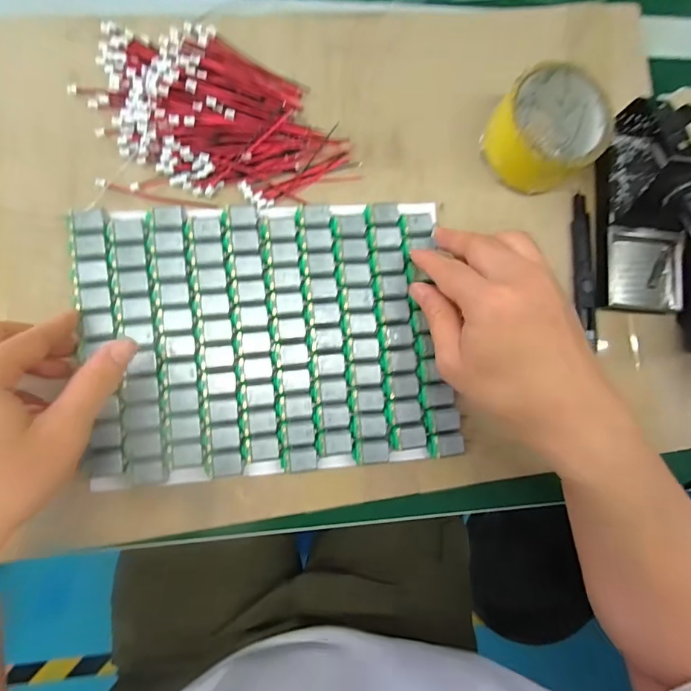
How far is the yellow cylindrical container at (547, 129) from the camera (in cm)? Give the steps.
Opposite edges: (490, 168), (601, 87)
Physical size: about 11.2 cm
Apparent size = sqrt((601 - 490)^2 + (168 - 87)^2) = 137 px
Focal length: about 420 px
Depth = focal length * physical size / apparent size = 420 * 11.2 / 137 = 34.3 cm
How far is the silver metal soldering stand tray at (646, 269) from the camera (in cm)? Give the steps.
Opposite edges: (646, 228), (646, 312)
Physical size: about 7.2 cm
Apparent size = 312 - 228 = 84 px
Depth = focal length * physical size / apparent size = 420 * 7.2 / 84 = 36.0 cm
